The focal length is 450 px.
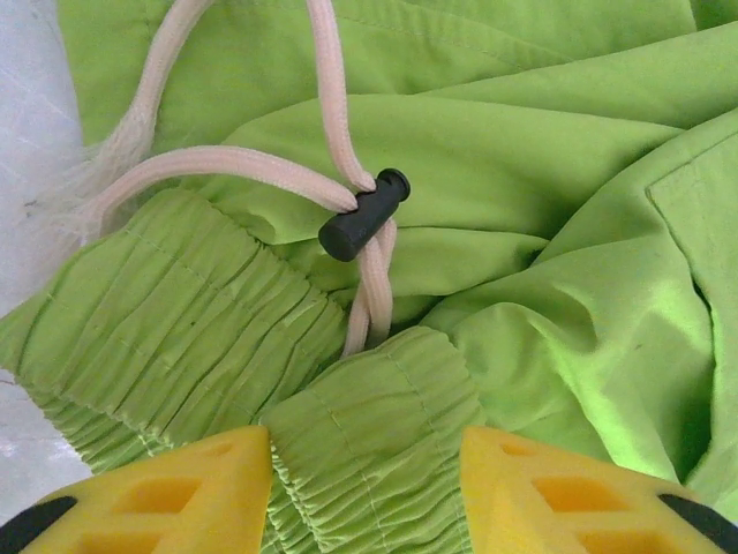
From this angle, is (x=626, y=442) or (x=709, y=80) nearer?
(x=626, y=442)

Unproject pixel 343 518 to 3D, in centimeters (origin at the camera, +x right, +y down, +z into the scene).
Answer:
(-0.4, 5.1, 9.6)

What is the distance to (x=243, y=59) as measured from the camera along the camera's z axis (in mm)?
115

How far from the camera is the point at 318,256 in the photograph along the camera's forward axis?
4.31 inches

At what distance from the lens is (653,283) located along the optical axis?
106 mm

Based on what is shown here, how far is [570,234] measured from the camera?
126 millimetres

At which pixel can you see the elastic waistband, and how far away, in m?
(346, 444), 0.096 m

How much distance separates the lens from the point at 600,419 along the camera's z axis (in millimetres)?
112

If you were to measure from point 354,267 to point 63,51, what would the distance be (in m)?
0.09

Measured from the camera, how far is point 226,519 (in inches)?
2.56

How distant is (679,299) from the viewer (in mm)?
111

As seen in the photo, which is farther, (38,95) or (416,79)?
(416,79)

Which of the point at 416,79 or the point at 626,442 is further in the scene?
the point at 416,79

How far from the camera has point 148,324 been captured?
9.3 centimetres

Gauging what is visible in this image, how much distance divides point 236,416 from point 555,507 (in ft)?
0.21

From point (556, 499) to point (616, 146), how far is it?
0.10 m

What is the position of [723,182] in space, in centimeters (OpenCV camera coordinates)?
(10.1, -2.7, 12.5)

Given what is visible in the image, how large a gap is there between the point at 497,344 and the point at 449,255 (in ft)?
0.09
